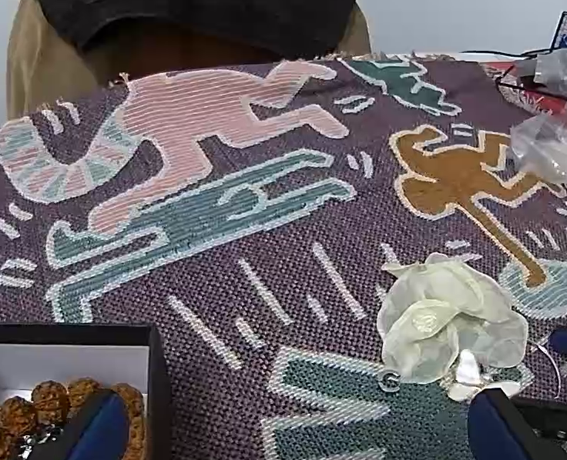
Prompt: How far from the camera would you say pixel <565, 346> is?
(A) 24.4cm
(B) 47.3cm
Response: (A)

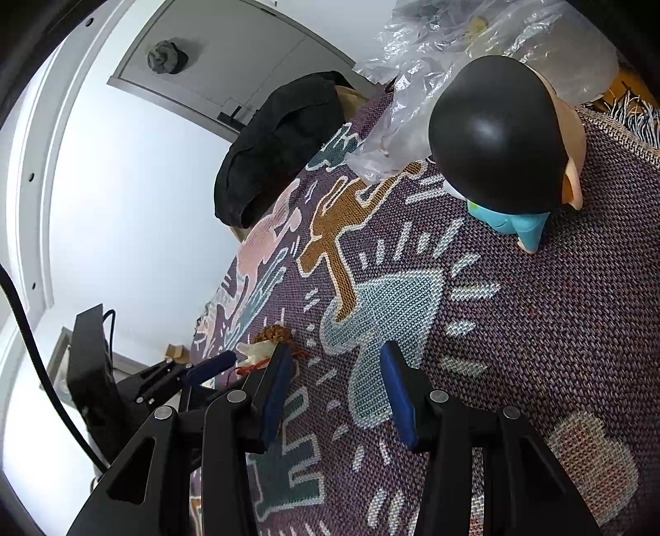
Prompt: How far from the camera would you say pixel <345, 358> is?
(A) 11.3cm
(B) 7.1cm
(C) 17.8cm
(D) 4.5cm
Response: (C)

